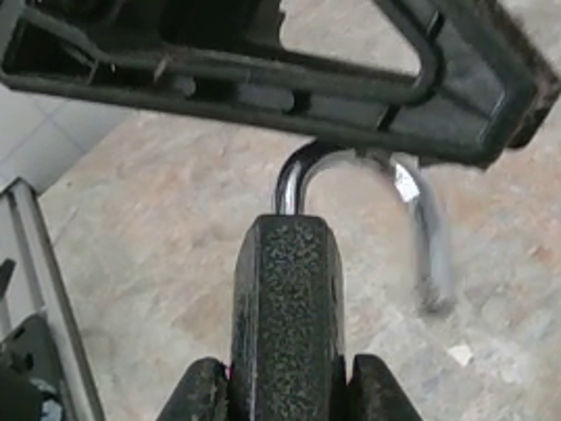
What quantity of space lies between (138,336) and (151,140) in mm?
199

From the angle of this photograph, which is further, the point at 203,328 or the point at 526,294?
the point at 203,328

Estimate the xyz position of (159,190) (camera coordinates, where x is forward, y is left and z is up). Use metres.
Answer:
(0.589, 0.087, 0.015)

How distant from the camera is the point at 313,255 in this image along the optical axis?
88 millimetres

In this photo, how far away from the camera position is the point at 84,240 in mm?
606

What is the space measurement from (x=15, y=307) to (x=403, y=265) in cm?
31.6

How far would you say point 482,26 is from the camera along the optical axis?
0.358 feet

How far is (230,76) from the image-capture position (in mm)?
123

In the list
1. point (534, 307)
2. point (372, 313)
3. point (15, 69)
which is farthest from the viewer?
point (372, 313)

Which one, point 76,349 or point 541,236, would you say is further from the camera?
point 76,349

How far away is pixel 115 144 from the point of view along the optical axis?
0.68 metres

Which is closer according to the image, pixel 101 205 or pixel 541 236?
pixel 541 236

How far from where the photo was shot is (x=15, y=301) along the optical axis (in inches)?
23.66

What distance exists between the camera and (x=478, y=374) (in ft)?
1.13

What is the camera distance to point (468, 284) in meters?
0.37

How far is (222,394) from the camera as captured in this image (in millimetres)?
85

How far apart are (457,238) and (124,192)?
30.3cm

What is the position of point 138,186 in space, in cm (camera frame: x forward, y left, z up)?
(61.0, 10.5, 1.9)

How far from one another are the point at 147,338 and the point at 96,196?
7.29 inches

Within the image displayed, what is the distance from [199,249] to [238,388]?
1.423 ft

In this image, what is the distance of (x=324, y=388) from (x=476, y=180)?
344mm

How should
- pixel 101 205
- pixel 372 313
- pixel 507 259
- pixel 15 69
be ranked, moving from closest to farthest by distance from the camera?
1. pixel 15 69
2. pixel 507 259
3. pixel 372 313
4. pixel 101 205

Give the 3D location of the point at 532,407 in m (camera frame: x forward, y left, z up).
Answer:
(0.320, -0.095, -0.073)
